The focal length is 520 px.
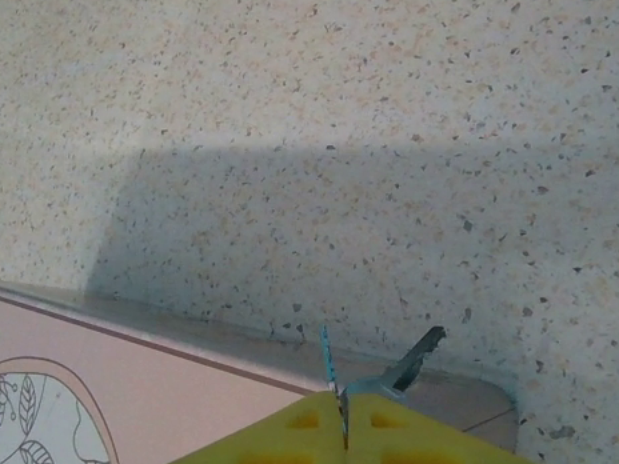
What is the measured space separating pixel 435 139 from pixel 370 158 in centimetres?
2.9

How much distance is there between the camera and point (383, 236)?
0.205 m

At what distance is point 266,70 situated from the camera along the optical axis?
25.8 centimetres

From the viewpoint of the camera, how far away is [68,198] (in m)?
0.327

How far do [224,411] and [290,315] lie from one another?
10.0 centimetres

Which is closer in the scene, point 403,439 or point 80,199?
point 403,439

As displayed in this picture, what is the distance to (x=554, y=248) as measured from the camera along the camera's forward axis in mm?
169

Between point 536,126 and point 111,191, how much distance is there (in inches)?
9.08

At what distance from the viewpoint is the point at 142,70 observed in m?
0.314

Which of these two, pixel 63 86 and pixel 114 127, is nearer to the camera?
pixel 114 127

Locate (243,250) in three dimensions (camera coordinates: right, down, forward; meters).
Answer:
(-0.030, 0.008, 0.242)

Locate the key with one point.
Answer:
(398, 378)

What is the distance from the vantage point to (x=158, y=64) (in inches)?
12.04

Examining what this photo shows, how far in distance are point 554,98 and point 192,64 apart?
0.192 m

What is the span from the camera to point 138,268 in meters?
0.279

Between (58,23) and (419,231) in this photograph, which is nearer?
(419,231)

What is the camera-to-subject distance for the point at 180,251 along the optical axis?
0.867ft

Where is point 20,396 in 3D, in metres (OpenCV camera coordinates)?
(-0.088, 0.050, 0.163)
